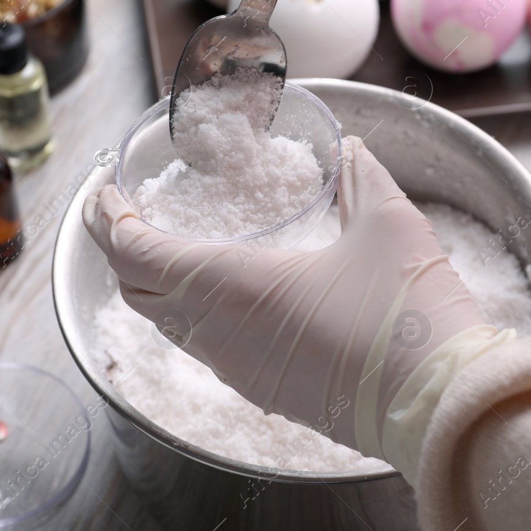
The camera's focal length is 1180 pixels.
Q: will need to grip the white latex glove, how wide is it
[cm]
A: 9.7
